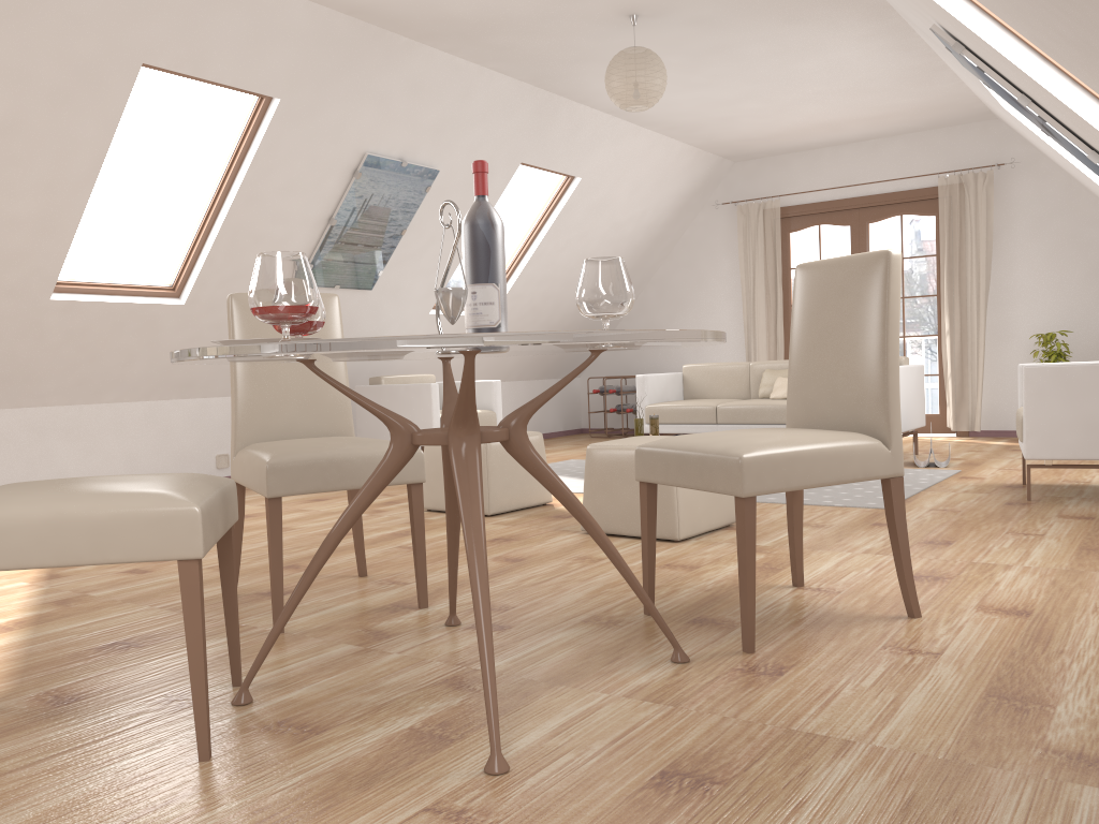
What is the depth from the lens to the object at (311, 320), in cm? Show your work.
Edge pixels: (317, 288), (290, 336)
True size across the view ≈ 13.9 cm
Apparent size = √((317 − 290)² + (336 − 288)²) = 55 px
Focal length ≈ 950 px
Distance from the camera = focal length × true size / apparent size = 950 × 13.9 / 55 = 240.1 cm
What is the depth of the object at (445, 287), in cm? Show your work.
Edge pixels: (450, 201), (450, 324)
True size across the view ≈ 27.8 cm
Apparent size = 324 − 201 = 123 px
Distance from the camera = focal length × true size / apparent size = 950 × 27.8 / 123 = 214.7 cm
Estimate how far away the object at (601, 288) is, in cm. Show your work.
Edge pixels: (605, 256), (605, 329)
True size across the view ≈ 16.7 cm
Apparent size = 329 − 256 = 73 px
Distance from the camera = focal length × true size / apparent size = 950 × 16.7 / 73 = 217.3 cm
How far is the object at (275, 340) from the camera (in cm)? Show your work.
Edge pixels: (211, 343), (321, 340)
True size across the view ≈ 23.5 cm
Apparent size = √((321 − 211)² + (343 − 340)²) = 110 px
Distance from the camera = focal length × true size / apparent size = 950 × 23.5 / 110 = 203.0 cm
